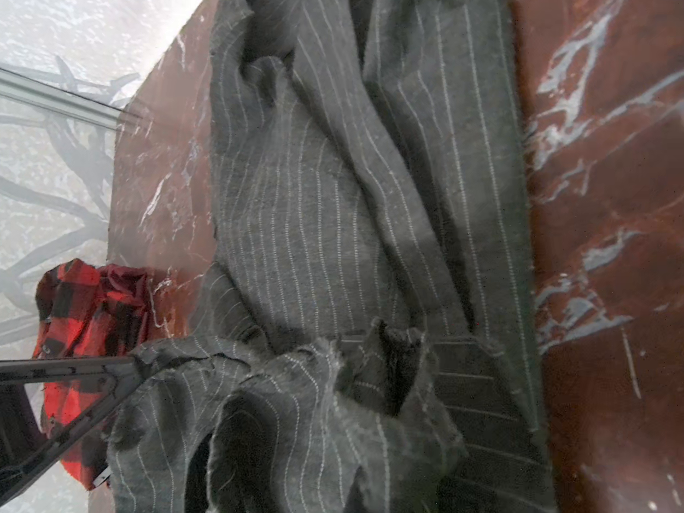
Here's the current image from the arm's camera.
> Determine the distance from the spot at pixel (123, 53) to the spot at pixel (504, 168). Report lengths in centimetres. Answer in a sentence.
The actual distance between the spot at pixel (123, 53) and the spot at pixel (504, 168) is close to 63.6 cm.
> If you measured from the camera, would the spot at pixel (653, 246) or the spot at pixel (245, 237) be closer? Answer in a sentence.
Between the spot at pixel (653, 246) and the spot at pixel (245, 237), the one that comes first in depth is the spot at pixel (653, 246).
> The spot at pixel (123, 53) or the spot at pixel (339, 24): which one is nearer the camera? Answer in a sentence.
Between the spot at pixel (123, 53) and the spot at pixel (339, 24), the lens is nearest to the spot at pixel (339, 24).
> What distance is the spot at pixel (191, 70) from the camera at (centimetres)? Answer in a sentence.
The range from the camera to the spot at pixel (191, 70) is 43.2 cm.
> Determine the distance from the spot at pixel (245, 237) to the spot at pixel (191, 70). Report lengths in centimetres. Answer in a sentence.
Between the spot at pixel (245, 237) and the spot at pixel (191, 70), the distance is 29.0 cm.
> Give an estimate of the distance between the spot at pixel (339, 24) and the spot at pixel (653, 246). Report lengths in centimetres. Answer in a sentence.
The actual distance between the spot at pixel (339, 24) and the spot at pixel (653, 246) is close to 17.3 cm.
